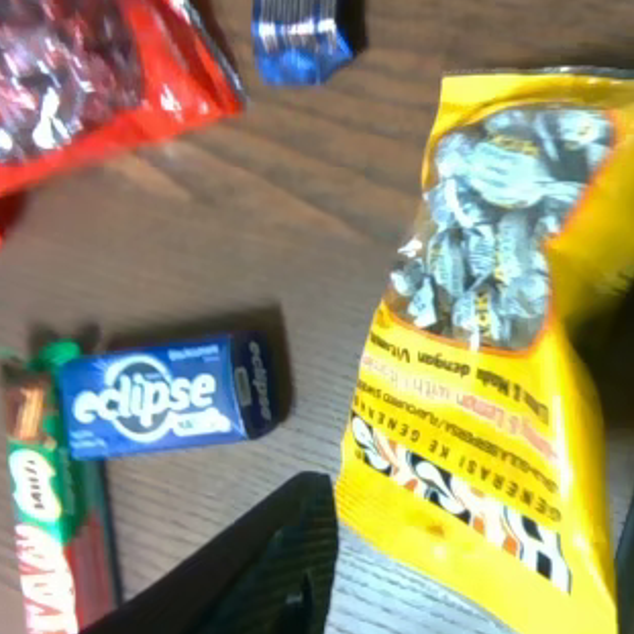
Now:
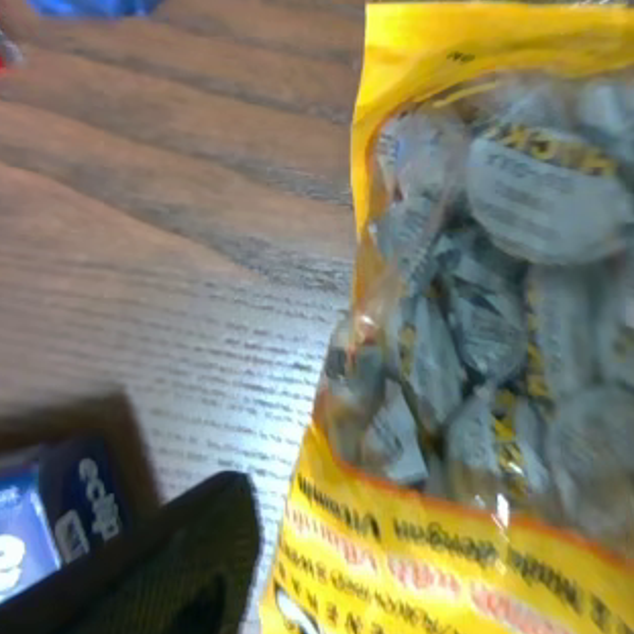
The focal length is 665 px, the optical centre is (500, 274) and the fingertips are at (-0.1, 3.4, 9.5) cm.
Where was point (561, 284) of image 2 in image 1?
[514, 217]
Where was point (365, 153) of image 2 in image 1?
[430, 157]
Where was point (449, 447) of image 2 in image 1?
[453, 315]
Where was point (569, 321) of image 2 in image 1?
[516, 237]
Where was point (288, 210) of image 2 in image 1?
[388, 197]
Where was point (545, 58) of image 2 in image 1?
[525, 102]
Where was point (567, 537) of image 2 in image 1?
[504, 354]
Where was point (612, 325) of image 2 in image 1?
[537, 238]
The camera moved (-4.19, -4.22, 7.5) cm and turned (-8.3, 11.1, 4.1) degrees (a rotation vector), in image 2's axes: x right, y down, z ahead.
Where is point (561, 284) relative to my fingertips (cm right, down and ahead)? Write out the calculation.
Same point in image 1: (514, 217)
Lens distortion: small
With the camera's turn undone = (514, 217) rotated by (8.3, -11.1, -4.1) degrees = (375, 120)
Shift in x = 375 - 561 = -186 px
Pixels from centre = 375 - 500 = -125 px
Depth = (focal length · move right - pixels from centre · move ahead) / shift = (665 · (-4.19) - (-125) · 7.5) / (-186) = (-2786.35 - (-937.5)) / (-186) = -1848.85 / (-186) = 9.9 cm
Right of the camera = (x - centre x) · depth / focal length = (561 - 500) · 9.9 / 665 = 0.9 cm
Down from the camera = (y - centre y) · depth / focal length = (284 - 274) · 9.9 / 665 = 0.1 cm
From the fingertips = (right, down, depth) - fingertips = (0.9, 0.1, 9.9) - (-0.1, 3.4, 9.5) = (1.0, -3.3, 0.4) cm
Between the fingers? no
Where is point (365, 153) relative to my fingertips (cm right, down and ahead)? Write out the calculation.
Same point in image 1: (430, 157)
Lens distortion: small
With the camera's turn undone = (430, 157) rotated by (8.3, -11.1, -4.1) degrees = (277, 57)
Shift in y = 57 - 153 = -96 px
Pixels from centre = 57 - 274 = -217 px
Depth = (focal length · move down - pixels from centre · move ahead) / shift = (665 · (-4.22) - (-217) · 7.5) / (-96) = (-2806.3 - (-1627.5)) / (-96) = -1178.8 / (-96) = 12.3 cm
Right of the camera = (x - centre x) · depth / focal length = (365 - 500) · 12.3 / 665 = -2.5 cm
Down from the camera = (y - centre y) · depth / focal length = (153 - 274) · 12.3 / 665 = -2.2 cm
From the fingertips = (right, down, depth) - fingertips = (-2.5, -2.2, 12.3) - (-0.1, 3.4, 9.5) = (-2.4, -5.6, 2.8) cm
Between the fingers? no
